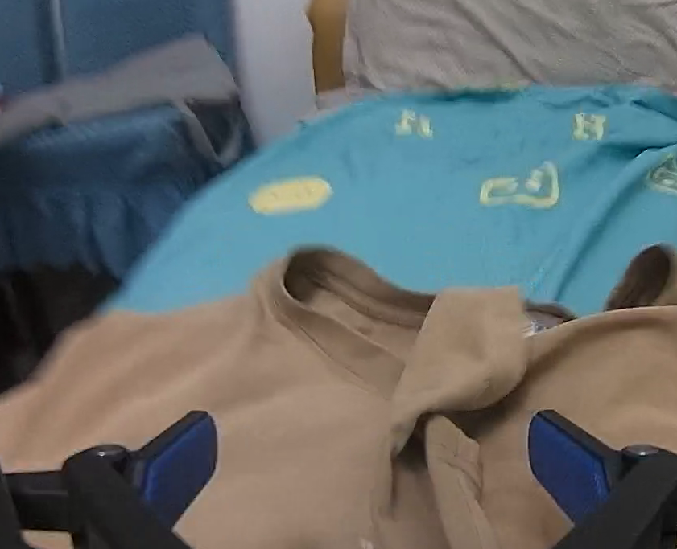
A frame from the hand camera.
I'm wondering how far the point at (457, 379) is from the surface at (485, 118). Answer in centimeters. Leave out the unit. 44.4
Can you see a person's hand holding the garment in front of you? No, no hand is visible.
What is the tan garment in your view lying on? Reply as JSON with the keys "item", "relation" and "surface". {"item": "tan garment", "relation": "on", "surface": "teal fabric with yellow designs"}
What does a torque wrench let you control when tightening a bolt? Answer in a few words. How much torque is applied
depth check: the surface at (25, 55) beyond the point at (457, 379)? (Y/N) Y
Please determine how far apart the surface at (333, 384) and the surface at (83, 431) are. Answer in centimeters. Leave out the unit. 11.8
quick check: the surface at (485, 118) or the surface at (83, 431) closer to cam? surface at (83, 431)
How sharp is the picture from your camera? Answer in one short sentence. The picture is somewhat soft and blurry, especially toward the left side.
